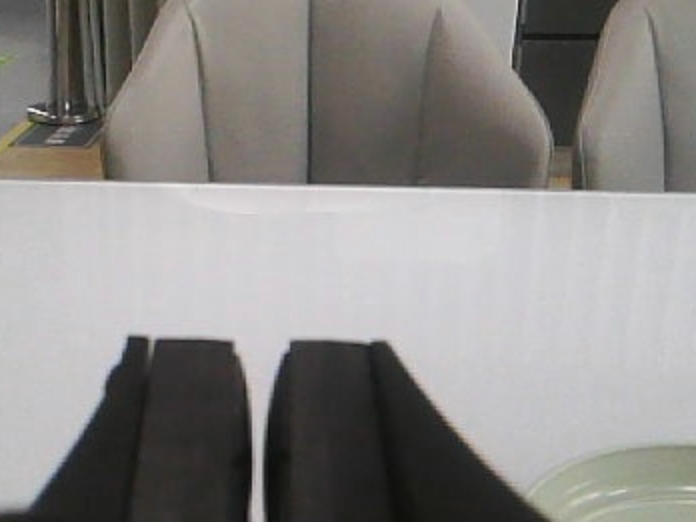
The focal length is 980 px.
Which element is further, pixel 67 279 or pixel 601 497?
pixel 67 279

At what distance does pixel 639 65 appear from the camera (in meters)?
1.145

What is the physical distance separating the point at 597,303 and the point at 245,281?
23.9cm

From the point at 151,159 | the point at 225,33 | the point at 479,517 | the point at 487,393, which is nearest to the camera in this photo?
the point at 479,517

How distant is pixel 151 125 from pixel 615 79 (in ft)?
1.721

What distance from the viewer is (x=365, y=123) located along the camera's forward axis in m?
1.151

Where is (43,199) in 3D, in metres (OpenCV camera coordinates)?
(-0.268, -0.054, 0.844)

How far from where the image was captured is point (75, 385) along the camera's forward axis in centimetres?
54.6

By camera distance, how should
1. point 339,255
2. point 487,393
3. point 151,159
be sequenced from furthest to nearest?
point 151,159, point 339,255, point 487,393

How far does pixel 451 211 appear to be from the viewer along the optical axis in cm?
85.6

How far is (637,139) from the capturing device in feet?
3.719

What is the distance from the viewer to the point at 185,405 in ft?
0.321

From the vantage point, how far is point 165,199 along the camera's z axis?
0.857 meters

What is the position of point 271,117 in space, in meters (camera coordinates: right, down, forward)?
(-0.090, -0.170, 1.144)

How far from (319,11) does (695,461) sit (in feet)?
2.683

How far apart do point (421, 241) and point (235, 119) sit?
16.41 inches

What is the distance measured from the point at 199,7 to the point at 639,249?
0.581 metres

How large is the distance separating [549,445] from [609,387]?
7.8 centimetres

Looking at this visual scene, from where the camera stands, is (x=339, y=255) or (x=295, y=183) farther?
(x=295, y=183)

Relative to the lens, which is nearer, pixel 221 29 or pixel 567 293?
pixel 567 293

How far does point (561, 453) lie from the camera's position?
20.04 inches

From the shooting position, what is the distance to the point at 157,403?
9.8 cm

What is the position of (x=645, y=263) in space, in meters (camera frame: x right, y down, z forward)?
(0.218, 0.000, 0.755)
